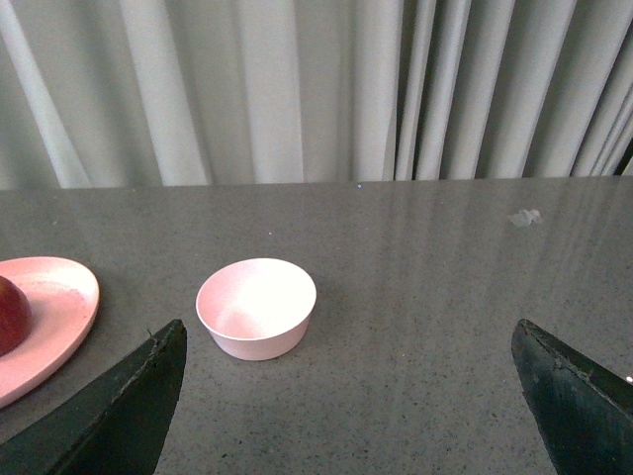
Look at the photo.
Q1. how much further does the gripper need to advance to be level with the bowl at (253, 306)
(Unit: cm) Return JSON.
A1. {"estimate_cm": 27.5}

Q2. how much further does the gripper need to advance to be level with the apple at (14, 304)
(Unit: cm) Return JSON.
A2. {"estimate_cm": 22.4}

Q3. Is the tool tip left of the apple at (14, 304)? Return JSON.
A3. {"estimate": false}

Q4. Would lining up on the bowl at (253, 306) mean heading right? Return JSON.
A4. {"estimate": false}

